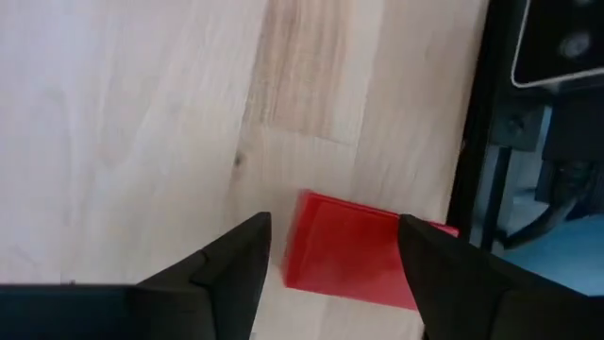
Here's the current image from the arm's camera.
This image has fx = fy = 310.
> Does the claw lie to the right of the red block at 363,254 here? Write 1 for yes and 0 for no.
0
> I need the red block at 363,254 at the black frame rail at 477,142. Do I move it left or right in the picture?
right
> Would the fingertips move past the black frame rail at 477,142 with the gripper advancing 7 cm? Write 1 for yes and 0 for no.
1
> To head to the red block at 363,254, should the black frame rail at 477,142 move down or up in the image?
down
